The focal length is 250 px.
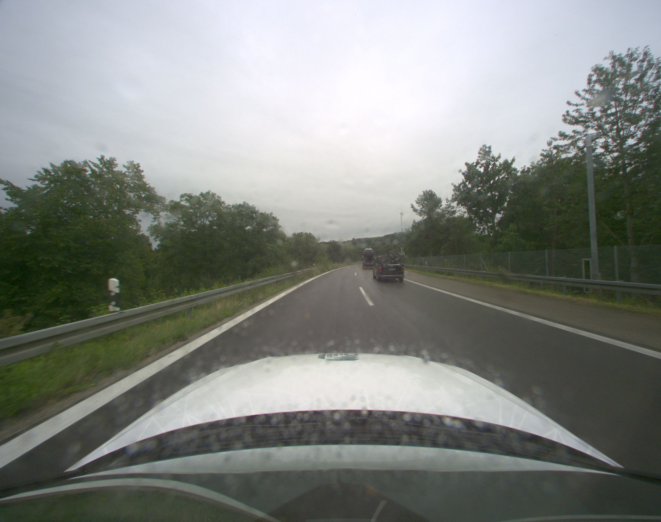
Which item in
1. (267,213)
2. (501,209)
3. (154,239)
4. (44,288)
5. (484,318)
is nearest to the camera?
(484,318)

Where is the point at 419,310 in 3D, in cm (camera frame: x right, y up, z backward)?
(253, -150, -744)

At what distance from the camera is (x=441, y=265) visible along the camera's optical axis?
25999 mm

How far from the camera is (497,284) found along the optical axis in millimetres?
13760

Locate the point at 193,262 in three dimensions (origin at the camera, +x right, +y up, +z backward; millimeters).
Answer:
(-19126, -434, -33497)

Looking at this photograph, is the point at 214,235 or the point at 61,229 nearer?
the point at 61,229

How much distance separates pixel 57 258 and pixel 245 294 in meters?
11.8

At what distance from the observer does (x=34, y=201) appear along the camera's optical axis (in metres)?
13.4

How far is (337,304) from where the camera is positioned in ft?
27.5

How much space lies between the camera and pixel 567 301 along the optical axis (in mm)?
8572

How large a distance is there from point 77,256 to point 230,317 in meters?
14.3

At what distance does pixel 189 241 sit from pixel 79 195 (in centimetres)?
1922

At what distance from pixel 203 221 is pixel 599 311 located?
117 ft

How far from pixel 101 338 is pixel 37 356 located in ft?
6.17

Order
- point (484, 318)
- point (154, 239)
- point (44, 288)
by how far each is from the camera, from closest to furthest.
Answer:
point (484, 318) → point (44, 288) → point (154, 239)

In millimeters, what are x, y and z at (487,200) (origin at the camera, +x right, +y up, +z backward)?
(13541, 5124, -21945)

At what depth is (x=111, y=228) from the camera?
14723mm

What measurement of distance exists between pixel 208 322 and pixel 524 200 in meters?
23.2

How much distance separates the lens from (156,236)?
29.0 metres

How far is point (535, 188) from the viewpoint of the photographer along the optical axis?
19721 mm

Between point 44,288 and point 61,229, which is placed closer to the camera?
point 44,288

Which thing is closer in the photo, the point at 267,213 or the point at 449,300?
the point at 449,300

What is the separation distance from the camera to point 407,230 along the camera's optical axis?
71.7m
